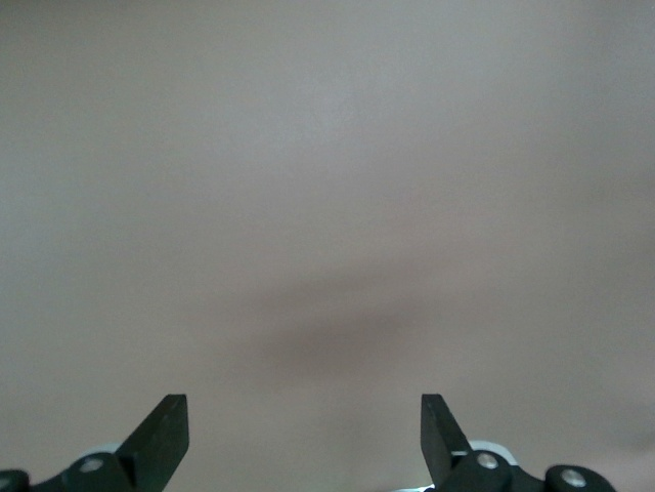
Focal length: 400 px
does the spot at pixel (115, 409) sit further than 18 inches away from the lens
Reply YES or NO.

YES.

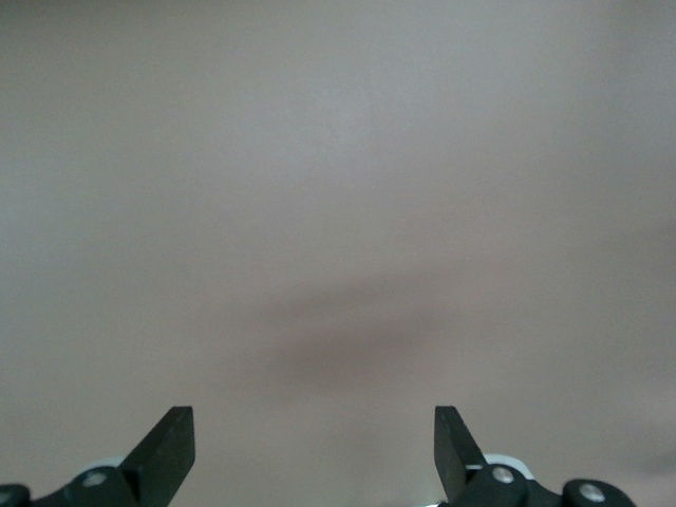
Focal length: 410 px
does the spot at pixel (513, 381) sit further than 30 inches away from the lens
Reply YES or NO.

NO.

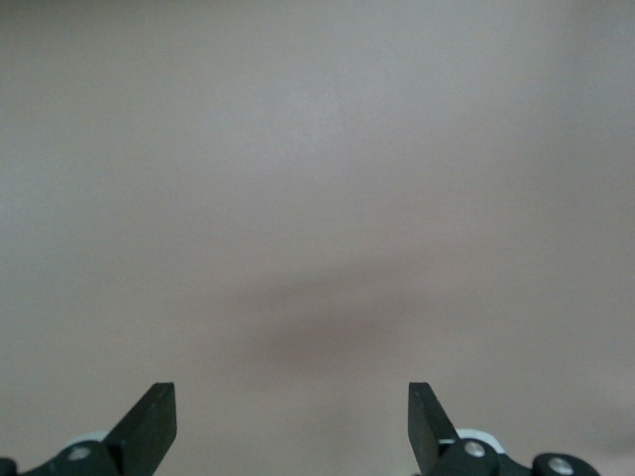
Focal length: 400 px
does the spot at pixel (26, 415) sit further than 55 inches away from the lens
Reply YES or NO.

NO.

